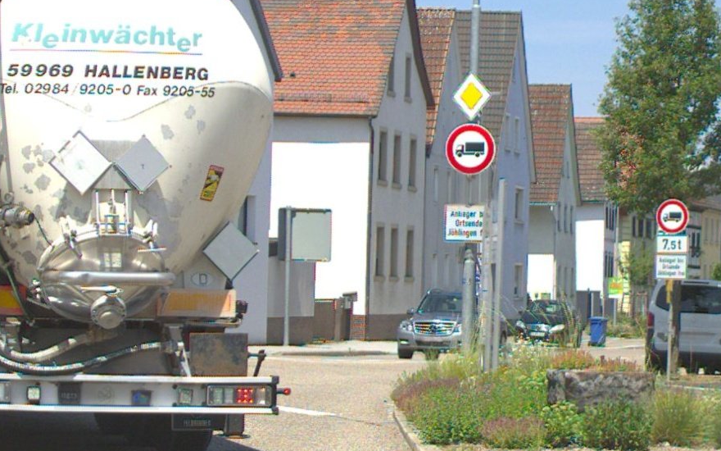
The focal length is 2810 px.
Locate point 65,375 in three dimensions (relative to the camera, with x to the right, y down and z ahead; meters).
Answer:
(-1.93, 0.98, 18.39)

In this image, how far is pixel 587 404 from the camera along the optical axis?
22.4 m

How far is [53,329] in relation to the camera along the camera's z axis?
2127 cm

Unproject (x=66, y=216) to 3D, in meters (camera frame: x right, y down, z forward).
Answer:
(-1.94, -0.05, 18.49)

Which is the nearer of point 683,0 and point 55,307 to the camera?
point 55,307

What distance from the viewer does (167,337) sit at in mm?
19259

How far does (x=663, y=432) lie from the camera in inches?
822

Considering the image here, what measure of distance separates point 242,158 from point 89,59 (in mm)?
1247

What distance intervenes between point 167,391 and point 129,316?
1.81 ft

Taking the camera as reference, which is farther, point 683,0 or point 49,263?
point 683,0

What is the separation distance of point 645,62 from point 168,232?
3355 centimetres

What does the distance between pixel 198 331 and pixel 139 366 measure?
783 mm

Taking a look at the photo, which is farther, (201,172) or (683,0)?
(683,0)

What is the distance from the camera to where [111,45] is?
18498 millimetres

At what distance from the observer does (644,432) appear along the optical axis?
68.5 feet

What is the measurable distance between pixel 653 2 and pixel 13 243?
112 feet

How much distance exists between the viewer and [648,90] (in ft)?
168

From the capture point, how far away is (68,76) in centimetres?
1844

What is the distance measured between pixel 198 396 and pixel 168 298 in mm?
672

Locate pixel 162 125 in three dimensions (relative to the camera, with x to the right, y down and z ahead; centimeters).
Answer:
(-130, -65, 1853)

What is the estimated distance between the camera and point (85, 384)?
18.3 m
